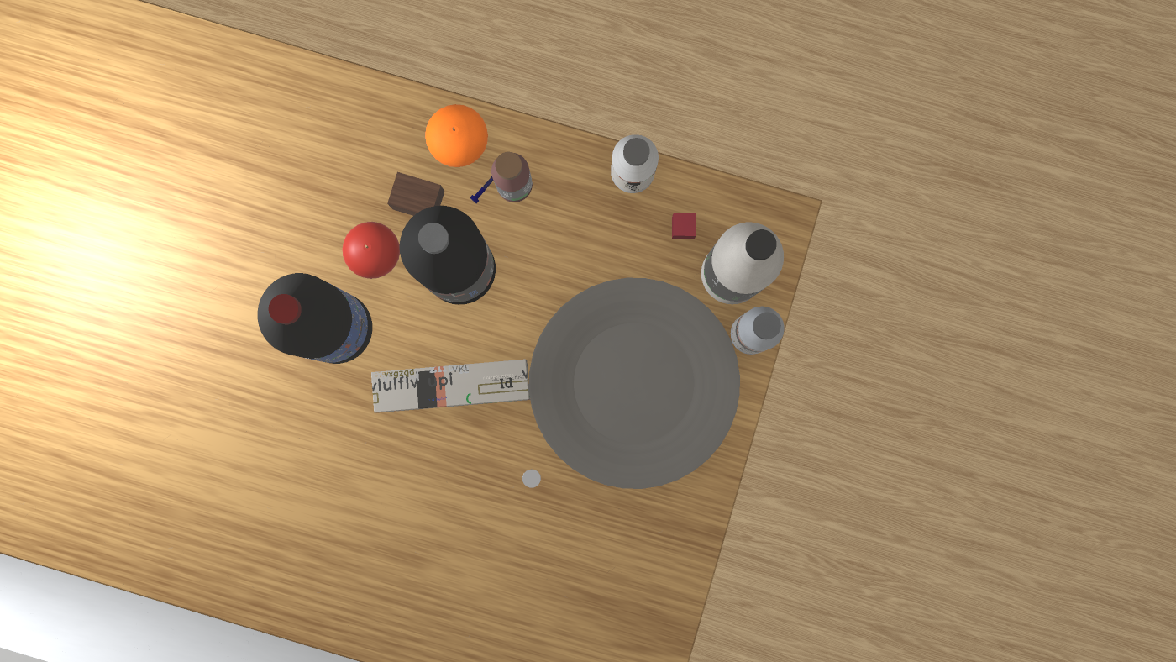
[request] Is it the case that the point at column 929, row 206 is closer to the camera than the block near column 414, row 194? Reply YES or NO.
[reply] NO.
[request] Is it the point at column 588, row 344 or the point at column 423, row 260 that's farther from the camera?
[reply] The point at column 588, row 344.
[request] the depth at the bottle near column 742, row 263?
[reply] 5.1 feet.
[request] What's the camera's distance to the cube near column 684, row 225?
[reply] 5.7 feet.
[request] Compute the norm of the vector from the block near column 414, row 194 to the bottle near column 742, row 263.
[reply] 1.4 feet.
